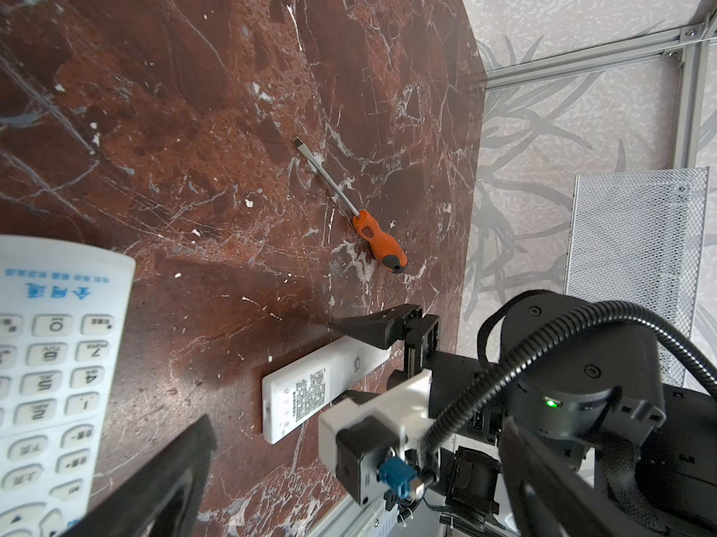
What is the distance between the camera and the spot at pixel (55, 321)?
A: 20.6 cm
B: 6.3 cm
C: 11.4 cm
C
How far does the spot at pixel (192, 265) lie from the point of view of this shot?
A: 116.7 cm
B: 33.6 cm
C: 62.6 cm
D: 18.0 cm
D
How far does the camera sit from the spot at pixel (382, 376)?
A: 20.3 cm
B: 41.3 cm
C: 9.9 cm
D: 4.9 cm
B
